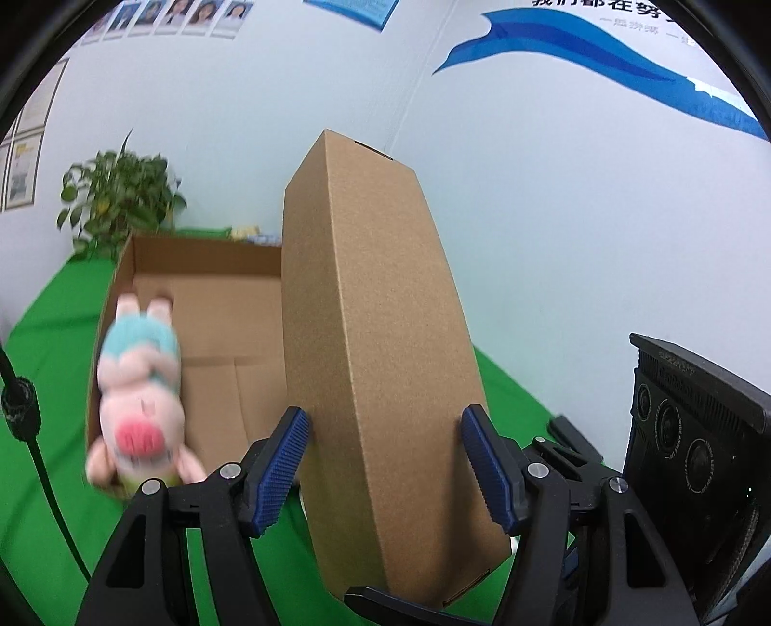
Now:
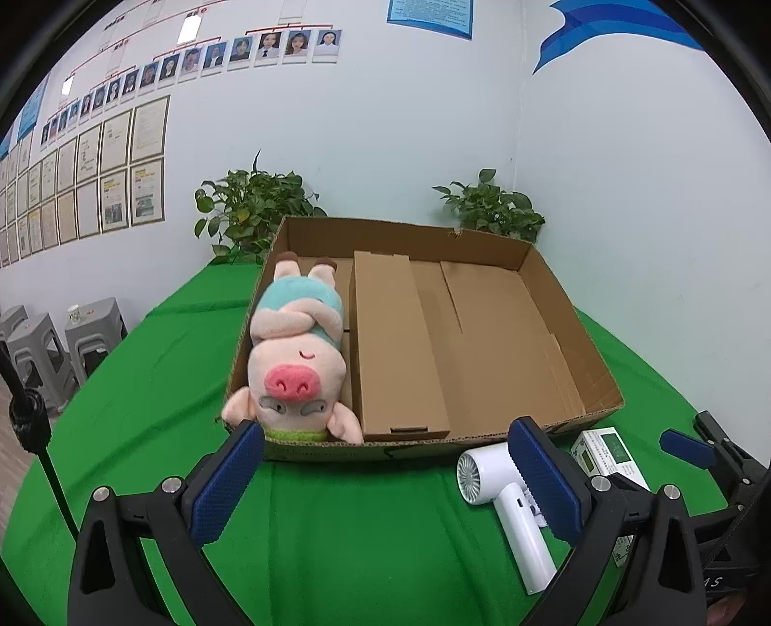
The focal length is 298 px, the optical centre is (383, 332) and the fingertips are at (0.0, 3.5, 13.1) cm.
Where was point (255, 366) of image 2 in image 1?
[105, 421]
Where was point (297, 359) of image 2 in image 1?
[139, 413]
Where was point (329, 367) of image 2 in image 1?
[169, 417]
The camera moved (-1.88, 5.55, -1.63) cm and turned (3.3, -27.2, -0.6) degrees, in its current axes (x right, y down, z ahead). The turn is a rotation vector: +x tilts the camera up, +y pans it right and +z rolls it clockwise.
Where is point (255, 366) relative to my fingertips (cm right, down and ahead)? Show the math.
Match in image 1: (105, 421)
Lens distortion: too large to triangulate
Depth by eye ≈ 25.4 cm
Right of the camera ≈ -11.8 cm
Down from the camera ≈ 3.2 cm
From the fingertips = (right, down, depth) - fingertips = (-11.8, 3.2, 25.4) - (0.0, 3.5, 13.1) = (-11.8, -0.3, 12.3) cm
Would closing now pinch that exact spot? no
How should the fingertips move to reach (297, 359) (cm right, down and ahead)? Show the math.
Match in image 1: (139, 413)
Lens distortion: too large to triangulate
Depth by eye ≈ 25.7 cm
Right of the camera ≈ -7.7 cm
Down from the camera ≈ 2.4 cm
From the fingertips = (right, down, depth) - fingertips = (-7.7, 2.4, 25.7) - (0.0, 3.5, 13.1) = (-7.7, -1.1, 12.6) cm
Would closing now pinch that exact spot? no
